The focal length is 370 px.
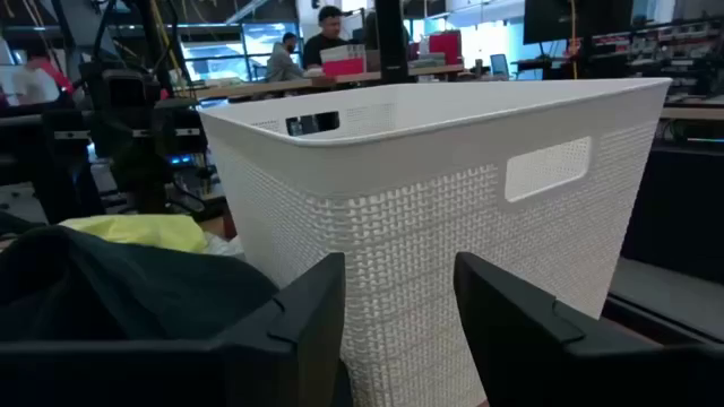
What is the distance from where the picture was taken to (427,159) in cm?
16.6

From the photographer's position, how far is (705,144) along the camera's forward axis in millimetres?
1407

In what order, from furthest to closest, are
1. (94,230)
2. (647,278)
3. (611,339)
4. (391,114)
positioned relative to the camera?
(647,278) > (391,114) > (94,230) > (611,339)

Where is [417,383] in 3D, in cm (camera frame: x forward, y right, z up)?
(21.8, 3.3, -10.6)

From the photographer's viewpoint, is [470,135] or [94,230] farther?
[94,230]

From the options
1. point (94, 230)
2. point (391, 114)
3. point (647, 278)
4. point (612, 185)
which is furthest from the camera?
point (647, 278)

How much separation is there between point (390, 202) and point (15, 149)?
1.129 metres

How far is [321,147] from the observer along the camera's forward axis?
13.8 centimetres

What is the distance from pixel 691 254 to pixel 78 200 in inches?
82.85

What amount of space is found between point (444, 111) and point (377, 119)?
0.342 feet

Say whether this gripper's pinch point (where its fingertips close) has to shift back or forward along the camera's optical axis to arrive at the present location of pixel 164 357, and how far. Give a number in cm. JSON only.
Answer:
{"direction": "back", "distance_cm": 7.5}

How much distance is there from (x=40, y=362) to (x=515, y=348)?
7.2 cm

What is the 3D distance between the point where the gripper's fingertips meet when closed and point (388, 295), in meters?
0.079

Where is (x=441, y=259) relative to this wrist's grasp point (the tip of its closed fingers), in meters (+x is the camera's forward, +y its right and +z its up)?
(0.082, 0.031, -0.009)

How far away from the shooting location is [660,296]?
4.422ft

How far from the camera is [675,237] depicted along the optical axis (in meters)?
1.440

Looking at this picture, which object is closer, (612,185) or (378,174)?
(378,174)

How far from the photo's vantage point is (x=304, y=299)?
7.4cm

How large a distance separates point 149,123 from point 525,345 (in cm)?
58.6

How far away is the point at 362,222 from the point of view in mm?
161

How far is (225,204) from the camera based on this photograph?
776mm

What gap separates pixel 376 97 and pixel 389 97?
23 millimetres

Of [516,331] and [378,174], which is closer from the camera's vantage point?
[516,331]

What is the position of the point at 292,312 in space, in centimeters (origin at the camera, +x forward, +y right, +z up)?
(6.8, -1.3, -2.0)

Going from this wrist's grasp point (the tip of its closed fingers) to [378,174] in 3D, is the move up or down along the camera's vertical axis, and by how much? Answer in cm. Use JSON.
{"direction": "up", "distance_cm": 3.2}

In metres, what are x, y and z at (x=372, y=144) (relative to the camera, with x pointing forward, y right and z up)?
(0.151, 0.004, 0.025)

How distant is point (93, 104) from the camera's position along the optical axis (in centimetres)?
50.0
